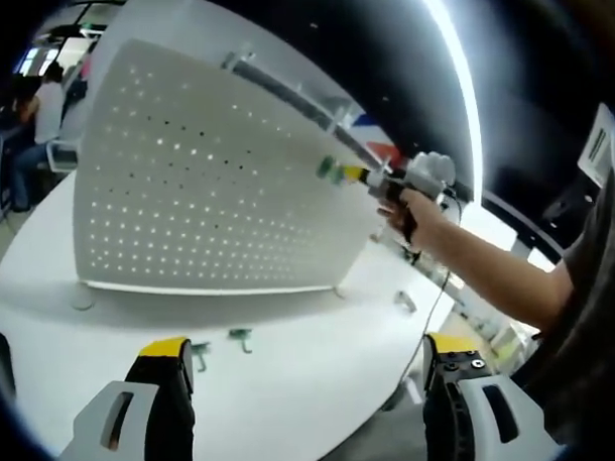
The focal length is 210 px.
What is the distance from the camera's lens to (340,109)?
2548 millimetres

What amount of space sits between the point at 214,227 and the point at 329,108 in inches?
120.07

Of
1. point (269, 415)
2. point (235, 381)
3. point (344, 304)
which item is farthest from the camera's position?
point (344, 304)

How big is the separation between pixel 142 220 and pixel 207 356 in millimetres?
225

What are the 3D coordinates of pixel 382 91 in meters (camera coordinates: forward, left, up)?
(2.708, -1.179, 2.199)

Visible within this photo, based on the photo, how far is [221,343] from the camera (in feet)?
0.983

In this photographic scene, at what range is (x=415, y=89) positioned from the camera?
2.279m

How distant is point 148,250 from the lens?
0.269 meters

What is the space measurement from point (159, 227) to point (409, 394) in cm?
87.8

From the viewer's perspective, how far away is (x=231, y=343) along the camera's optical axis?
0.311m

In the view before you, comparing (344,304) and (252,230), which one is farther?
(344,304)

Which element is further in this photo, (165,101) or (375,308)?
(375,308)

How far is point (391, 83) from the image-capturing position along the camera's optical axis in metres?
2.412

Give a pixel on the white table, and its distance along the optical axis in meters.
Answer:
[313, 394], 0.283 meters

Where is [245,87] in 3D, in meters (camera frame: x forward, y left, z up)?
(0.236, 0.083, 0.196)

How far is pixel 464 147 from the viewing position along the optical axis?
294.2 centimetres

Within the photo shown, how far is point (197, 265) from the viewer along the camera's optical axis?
0.341 m

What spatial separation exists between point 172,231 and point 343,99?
123.48 inches
